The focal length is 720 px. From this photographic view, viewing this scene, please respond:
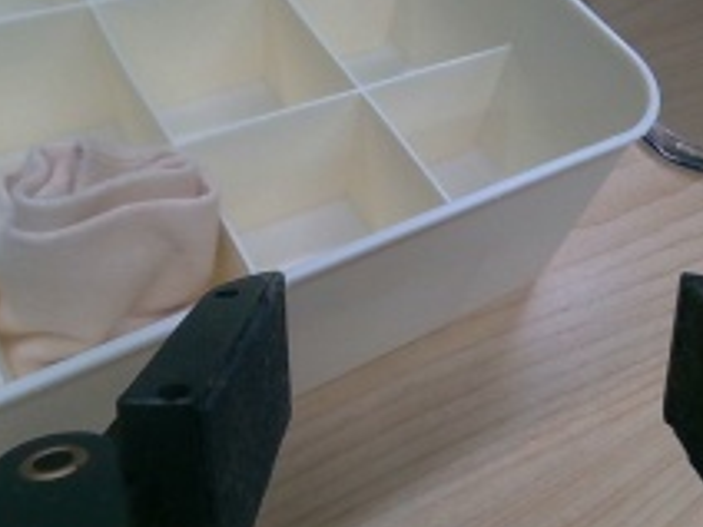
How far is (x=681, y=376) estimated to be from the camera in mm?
93

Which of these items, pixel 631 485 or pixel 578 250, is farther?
pixel 578 250

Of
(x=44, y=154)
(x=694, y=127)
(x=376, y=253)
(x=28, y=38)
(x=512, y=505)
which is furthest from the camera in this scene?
(x=694, y=127)

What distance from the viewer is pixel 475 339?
0.749ft

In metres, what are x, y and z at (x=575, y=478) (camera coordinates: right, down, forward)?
(0.066, 0.064, 0.205)

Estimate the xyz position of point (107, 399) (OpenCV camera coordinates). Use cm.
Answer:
(-4.4, 2.5, 13.5)

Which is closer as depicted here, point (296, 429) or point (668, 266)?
point (296, 429)

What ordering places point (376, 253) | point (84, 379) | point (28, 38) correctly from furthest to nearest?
point (28, 38), point (376, 253), point (84, 379)

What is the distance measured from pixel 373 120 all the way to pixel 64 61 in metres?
0.099

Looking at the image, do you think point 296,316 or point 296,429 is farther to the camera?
point 296,429

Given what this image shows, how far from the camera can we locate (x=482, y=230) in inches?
6.78

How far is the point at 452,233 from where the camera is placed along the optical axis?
165 mm

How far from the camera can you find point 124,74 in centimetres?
21.2

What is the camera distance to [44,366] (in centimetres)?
17.4

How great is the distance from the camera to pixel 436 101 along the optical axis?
0.236m

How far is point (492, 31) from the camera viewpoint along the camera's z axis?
0.240 metres

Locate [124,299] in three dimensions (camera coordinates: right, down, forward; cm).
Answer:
(-5.3, 0.9, 17.3)

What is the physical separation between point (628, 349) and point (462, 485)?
0.076 metres

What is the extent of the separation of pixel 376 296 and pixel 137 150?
66mm

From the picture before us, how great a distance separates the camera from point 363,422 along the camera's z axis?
0.685 ft

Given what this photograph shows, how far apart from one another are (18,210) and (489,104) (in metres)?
0.158

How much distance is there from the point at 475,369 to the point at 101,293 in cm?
11.3

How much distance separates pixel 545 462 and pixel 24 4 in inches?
9.62
